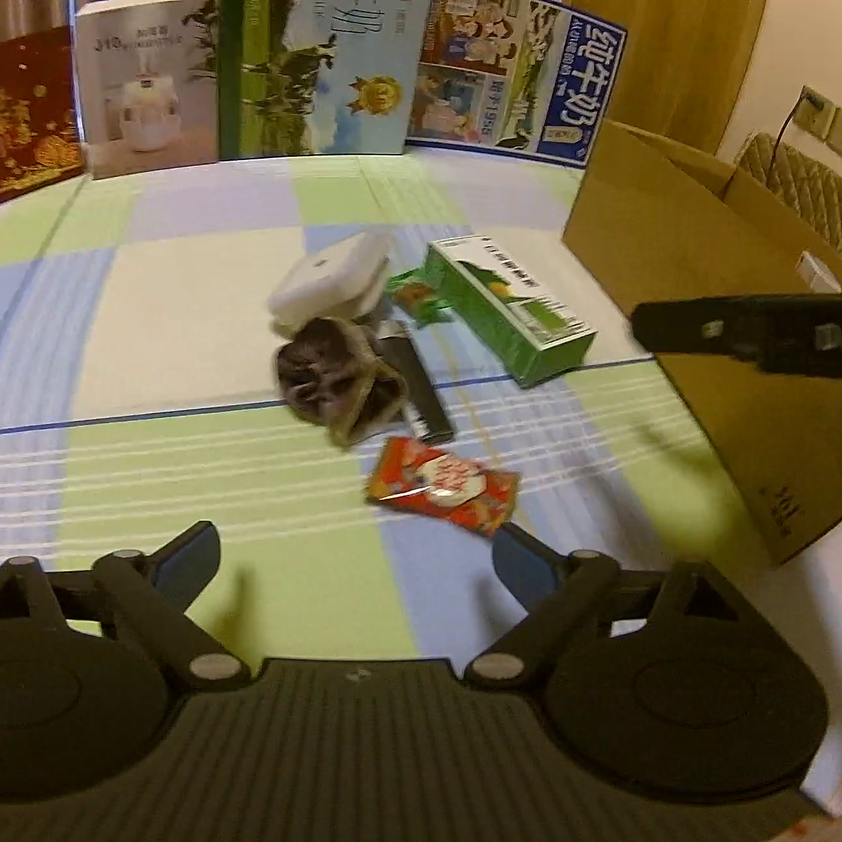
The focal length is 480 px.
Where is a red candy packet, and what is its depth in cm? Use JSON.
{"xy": [418, 478], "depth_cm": 21.7}
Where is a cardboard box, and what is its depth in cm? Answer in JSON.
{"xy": [662, 223], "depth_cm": 27.9}
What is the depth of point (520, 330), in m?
0.27
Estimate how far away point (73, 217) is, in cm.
35.5
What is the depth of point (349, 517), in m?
0.21
